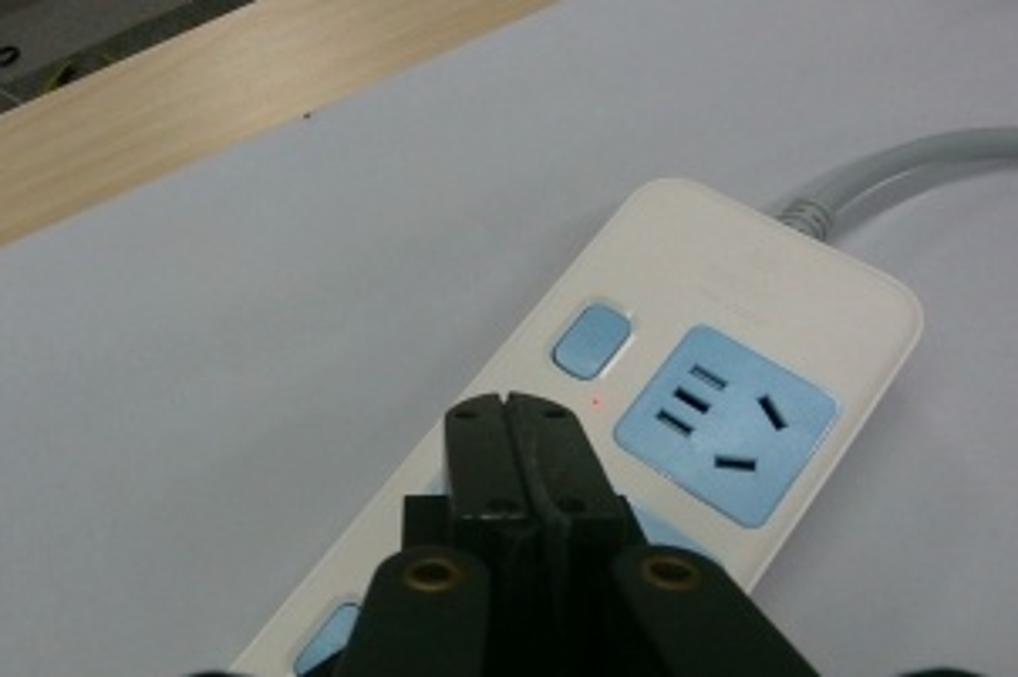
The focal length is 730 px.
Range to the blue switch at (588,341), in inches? roughly 6.3 inches
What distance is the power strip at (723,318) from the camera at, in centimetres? roughly 15.8 centimetres
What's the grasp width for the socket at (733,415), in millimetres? roughly 34 millimetres
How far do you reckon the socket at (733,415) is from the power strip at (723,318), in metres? roughly 0.023 metres
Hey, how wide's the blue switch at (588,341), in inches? roughly 0.5 inches
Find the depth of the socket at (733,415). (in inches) roughly 5.9 inches
